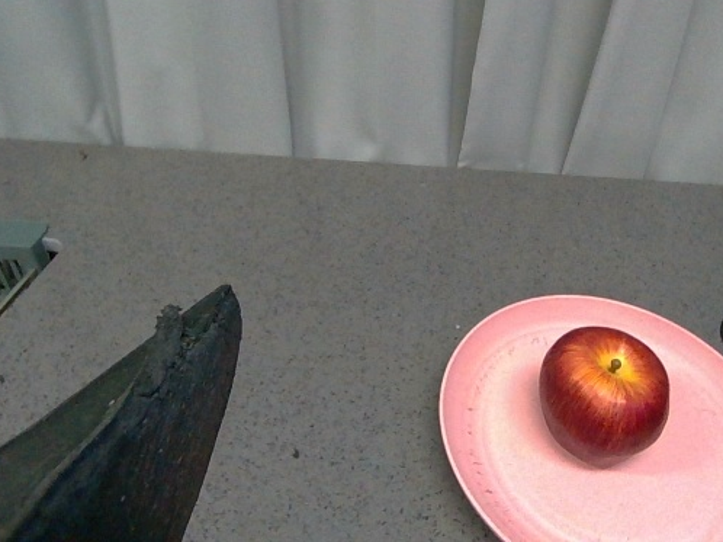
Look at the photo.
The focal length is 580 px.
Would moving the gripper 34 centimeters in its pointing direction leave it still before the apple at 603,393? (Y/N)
N.

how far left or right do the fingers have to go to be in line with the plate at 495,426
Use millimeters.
From here, 40 millimeters to the right.

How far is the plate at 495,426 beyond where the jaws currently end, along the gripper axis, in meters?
0.185 meters or so.

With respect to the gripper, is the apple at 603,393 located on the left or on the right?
Right!

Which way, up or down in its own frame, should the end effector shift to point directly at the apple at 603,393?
Go down.

